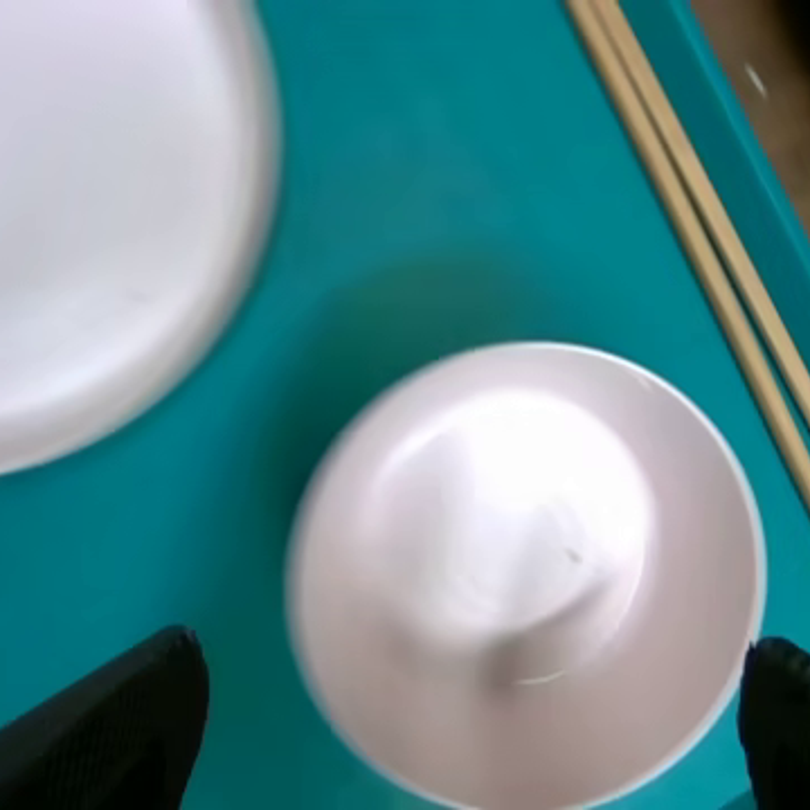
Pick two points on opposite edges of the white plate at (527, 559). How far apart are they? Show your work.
Physical size ≈ 12.0 cm
Edge pixels: (291, 576), (763, 576)
Size in the image = 763 − 291 = 472 px
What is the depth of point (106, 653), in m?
0.218
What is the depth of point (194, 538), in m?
0.219
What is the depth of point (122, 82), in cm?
20.4
